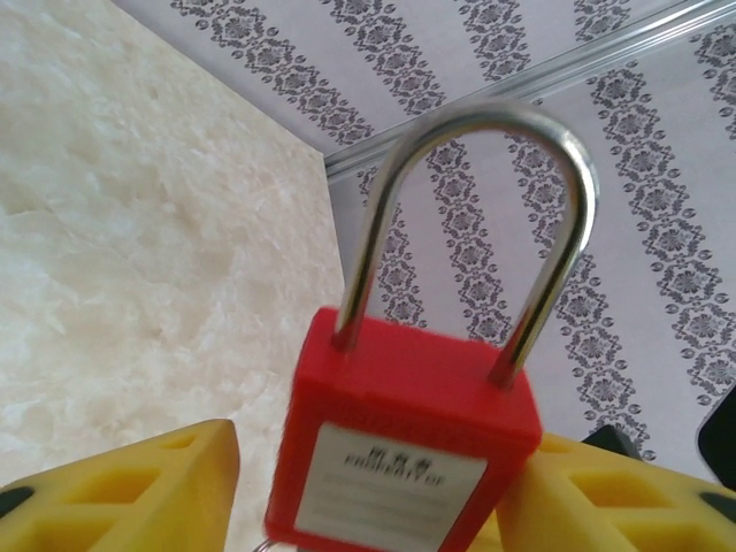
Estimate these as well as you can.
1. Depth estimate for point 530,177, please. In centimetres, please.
70.8 centimetres
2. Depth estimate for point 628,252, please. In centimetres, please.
63.3 centimetres
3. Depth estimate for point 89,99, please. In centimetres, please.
40.0 centimetres
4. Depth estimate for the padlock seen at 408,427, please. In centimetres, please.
6.8 centimetres
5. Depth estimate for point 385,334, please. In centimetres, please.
7.9 centimetres
